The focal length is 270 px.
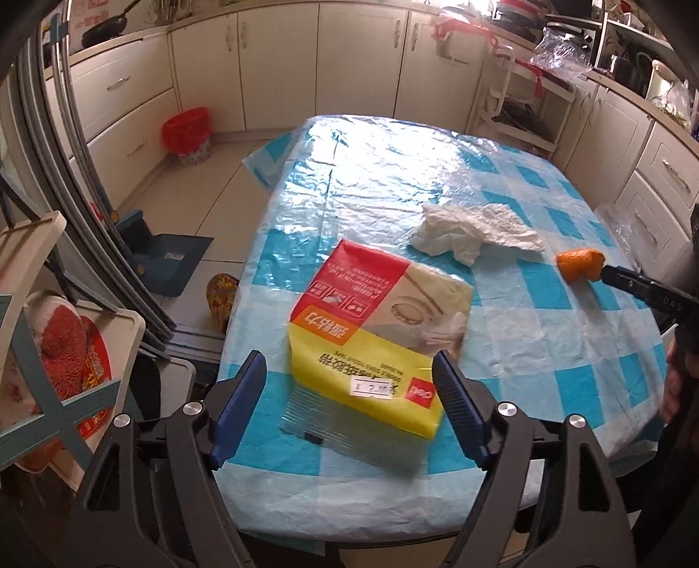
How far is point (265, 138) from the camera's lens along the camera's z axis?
1.206m

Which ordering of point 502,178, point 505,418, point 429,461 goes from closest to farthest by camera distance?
point 505,418 < point 429,461 < point 502,178

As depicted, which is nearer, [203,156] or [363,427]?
[363,427]

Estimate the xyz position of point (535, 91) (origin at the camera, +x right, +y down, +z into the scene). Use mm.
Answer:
(713, -731, 624)

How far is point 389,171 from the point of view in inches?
11.30

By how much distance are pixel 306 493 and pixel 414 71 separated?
1334 mm

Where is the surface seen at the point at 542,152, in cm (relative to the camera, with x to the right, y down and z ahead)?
(88.8, -60.1, 87.4)

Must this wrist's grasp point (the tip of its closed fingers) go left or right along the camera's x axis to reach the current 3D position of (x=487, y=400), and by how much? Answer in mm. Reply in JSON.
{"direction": "right", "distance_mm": 45}

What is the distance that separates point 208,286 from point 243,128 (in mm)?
1009

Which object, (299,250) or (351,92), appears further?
(351,92)

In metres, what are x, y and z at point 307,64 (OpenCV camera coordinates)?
(-0.176, -0.971, 0.886)

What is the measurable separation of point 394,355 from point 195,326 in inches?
24.89

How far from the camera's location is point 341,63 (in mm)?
882

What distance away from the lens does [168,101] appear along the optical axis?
0.872 metres

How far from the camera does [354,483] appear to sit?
4.26 inches

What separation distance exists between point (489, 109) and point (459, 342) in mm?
1226

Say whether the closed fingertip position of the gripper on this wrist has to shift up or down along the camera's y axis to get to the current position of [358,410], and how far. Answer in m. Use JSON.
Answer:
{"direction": "down", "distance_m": 0.034}

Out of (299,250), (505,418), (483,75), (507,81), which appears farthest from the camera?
(483,75)

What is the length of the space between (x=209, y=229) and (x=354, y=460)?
892mm

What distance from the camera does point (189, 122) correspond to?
2.937ft

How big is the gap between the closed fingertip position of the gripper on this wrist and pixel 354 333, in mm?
21

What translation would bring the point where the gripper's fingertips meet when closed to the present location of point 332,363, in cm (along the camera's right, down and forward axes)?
(-0.8, 0.6, 0.6)

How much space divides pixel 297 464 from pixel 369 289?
0.111 m

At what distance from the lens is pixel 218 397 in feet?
0.244

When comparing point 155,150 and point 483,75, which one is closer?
point 483,75

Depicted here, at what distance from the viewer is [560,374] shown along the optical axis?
0.490 ft

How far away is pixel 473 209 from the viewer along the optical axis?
24.3 centimetres
